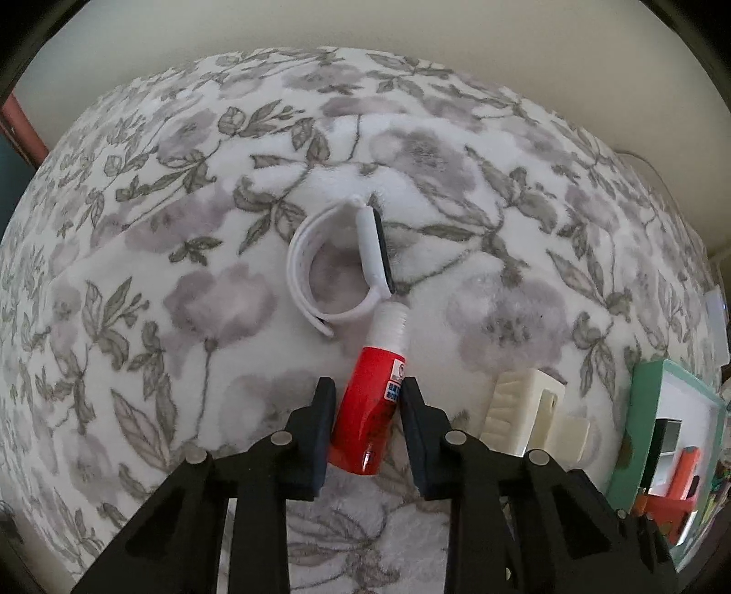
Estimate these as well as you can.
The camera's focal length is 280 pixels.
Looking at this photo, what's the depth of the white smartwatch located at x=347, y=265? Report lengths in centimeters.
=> 14 centimeters
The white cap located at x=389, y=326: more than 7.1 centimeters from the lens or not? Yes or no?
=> yes
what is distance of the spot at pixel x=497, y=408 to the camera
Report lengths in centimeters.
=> 12 centimeters
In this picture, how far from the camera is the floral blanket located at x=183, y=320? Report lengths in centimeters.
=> 13 centimeters
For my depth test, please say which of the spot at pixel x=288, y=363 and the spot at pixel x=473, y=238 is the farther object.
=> the spot at pixel x=473, y=238
